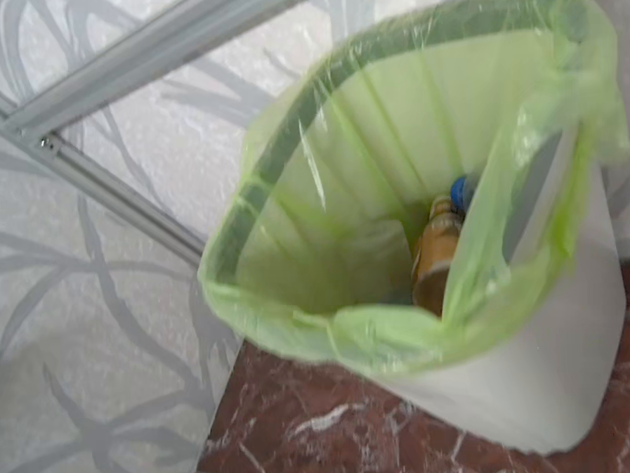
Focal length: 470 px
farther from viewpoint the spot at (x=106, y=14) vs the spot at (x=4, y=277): the spot at (x=4, y=277)
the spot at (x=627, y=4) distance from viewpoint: 0.317 metres
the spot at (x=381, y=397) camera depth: 0.573 metres
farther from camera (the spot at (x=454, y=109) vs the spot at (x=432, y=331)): the spot at (x=454, y=109)
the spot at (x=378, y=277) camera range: 0.451 metres
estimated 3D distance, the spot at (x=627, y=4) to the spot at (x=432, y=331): 0.290 metres
